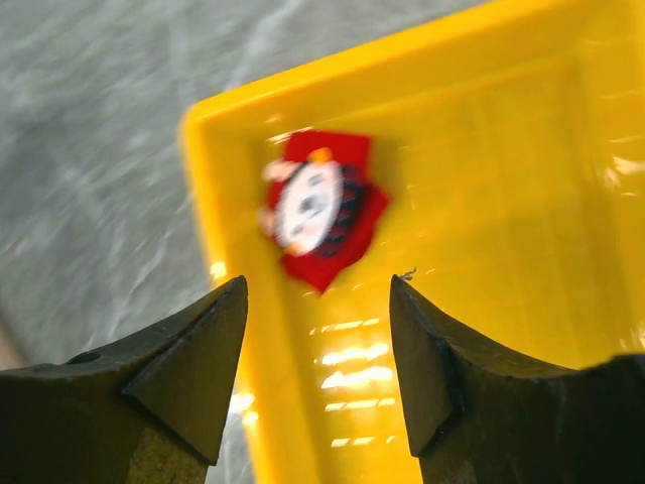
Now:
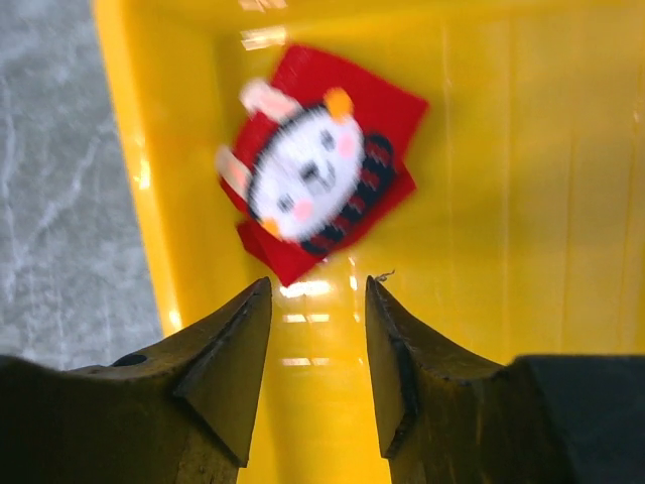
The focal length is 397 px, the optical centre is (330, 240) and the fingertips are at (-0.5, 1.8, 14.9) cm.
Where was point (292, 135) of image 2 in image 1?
[297, 185]
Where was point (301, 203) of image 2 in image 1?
[307, 225]
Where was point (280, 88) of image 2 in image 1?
[286, 159]
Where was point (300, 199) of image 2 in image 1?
[306, 223]
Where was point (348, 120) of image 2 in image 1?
[329, 165]
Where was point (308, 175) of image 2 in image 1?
[309, 206]
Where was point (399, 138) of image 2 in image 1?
[360, 161]
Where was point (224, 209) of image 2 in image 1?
[265, 252]
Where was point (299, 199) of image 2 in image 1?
[306, 223]
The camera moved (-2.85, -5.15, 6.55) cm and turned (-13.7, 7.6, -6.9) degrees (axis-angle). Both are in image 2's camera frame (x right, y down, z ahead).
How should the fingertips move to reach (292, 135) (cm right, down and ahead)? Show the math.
Match in image 1: (297, 185)
Lens distortion: small
Corrected for the turn = (297, 185) rotated by (13.7, -7.6, 6.9) degrees = (252, 73)
Disparity in y = 73 - 135 = -62 px
Pixels from centre = 73 - 240 = -167 px
Depth = (focal length × move down - pixels from centre × move ahead) / disparity = (397 × (-5.15) - (-167) × 6.55) / (-62) = (-2044.55 - (-1093.85)) / (-62) = -950.7 / (-62) = 15.3 cm
Right of the camera = (x - centre x) × depth / focal length = (292 - 330) × 15.3 / 397 = -1.5 cm
Down from the camera = (y - centre y) × depth / focal length = (135 - 240) × 15.3 / 397 = -4.0 cm
From the fingertips = (right, down, depth) - fingertips = (-1.5, -4.0, 15.3) - (-0.5, 1.8, 14.9) = (-1.0, -5.8, 0.4) cm
Is that point where the fingertips would close? no
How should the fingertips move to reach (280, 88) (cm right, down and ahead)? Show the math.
Match in image 1: (286, 159)
Lens distortion: small
Corrected for the turn = (286, 159) rotated by (13.7, -7.6, 6.9) degrees = (243, 41)
Disparity in y = 41 - 88 = -47 px
Pixels from centre = 41 - 240 = -199 px
Depth = (focal length × move down - pixels from centre × move ahead) / disparity = (397 × (-5.15) - (-199) × 6.55) / (-47) = (-2044.55 - (-1303.45)) / (-47) = -741.1 / (-47) = 15.8 cm
Right of the camera = (x - centre x) × depth / focal length = (280 - 330) × 15.8 / 397 = -2.0 cm
Down from the camera = (y - centre y) × depth / focal length = (88 - 240) × 15.8 / 397 = -6.0 cm
From the fingertips = (right, down, depth) - fingertips = (-2.0, -6.0, 15.8) - (-0.5, 1.8, 14.9) = (-1.5, -7.8, 0.9) cm
Is that point where the fingertips would close? no
